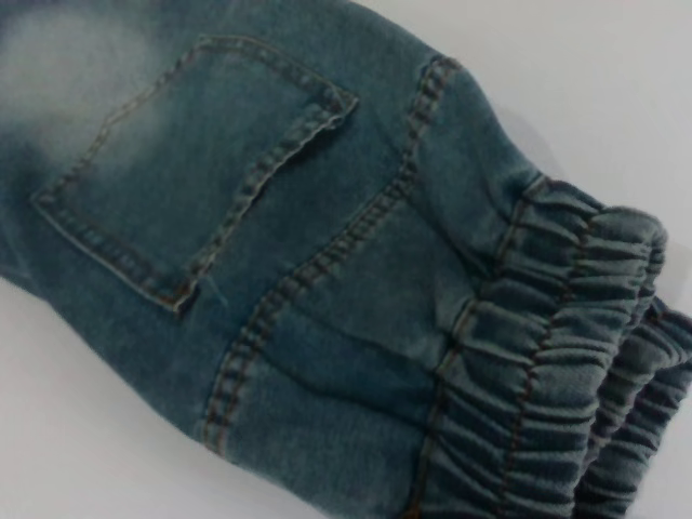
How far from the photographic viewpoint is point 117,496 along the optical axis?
0.837 ft

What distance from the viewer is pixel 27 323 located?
0.30 m

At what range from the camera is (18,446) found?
27.4cm

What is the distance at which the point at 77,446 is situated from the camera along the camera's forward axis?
0.875 feet

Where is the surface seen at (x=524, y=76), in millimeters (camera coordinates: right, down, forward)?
(76, -82, 292)

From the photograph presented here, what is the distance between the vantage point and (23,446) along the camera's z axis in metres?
0.27

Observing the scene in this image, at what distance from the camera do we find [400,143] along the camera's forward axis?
0.27 meters

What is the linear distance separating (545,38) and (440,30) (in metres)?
0.05

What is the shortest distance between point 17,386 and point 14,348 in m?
0.02

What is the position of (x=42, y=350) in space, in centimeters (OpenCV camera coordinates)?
(-13.6, 3.9, 29.0)

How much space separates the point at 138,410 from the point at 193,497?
44 millimetres

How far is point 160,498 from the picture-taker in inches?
9.88

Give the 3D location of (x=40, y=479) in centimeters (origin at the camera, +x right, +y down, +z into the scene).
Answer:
(-12.6, 8.8, 26.6)

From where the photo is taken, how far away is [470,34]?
30.9 cm

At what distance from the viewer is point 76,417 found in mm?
273
